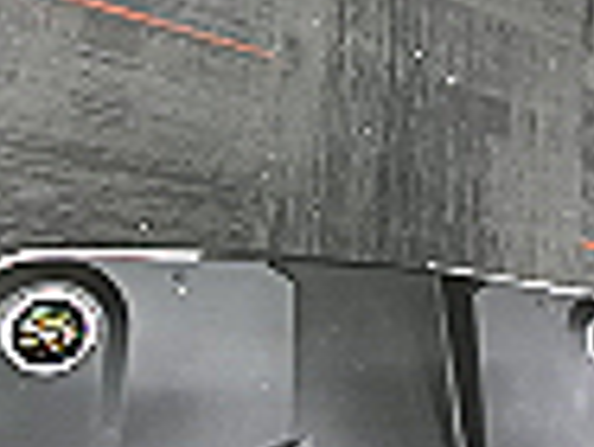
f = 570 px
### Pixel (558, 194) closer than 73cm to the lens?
no

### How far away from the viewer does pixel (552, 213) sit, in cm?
96.2cm, roughly.

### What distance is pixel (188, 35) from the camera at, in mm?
752mm, roughly.

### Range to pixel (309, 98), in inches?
Pixel (309, 98) sits about 31.8in away.

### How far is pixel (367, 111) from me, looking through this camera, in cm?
I'd estimate 84.4cm.

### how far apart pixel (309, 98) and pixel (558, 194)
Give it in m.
They're about 0.494m apart.

